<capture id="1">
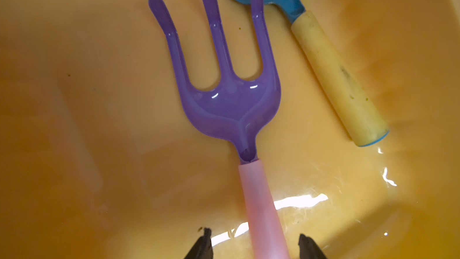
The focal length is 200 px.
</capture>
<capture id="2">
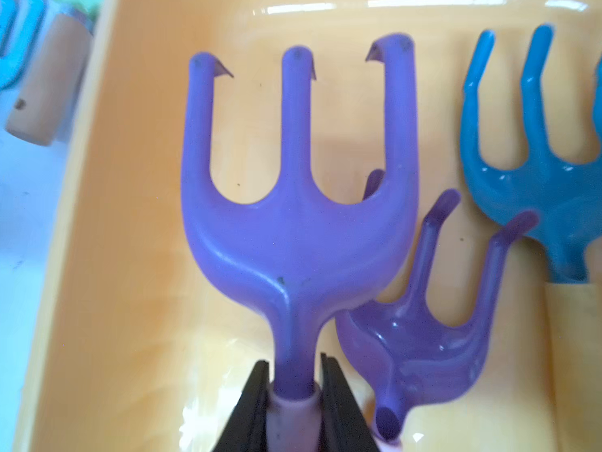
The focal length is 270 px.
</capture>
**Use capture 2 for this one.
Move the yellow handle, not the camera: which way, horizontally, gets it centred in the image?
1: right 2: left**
1: right

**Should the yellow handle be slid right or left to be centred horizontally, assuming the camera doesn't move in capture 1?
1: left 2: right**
1: left

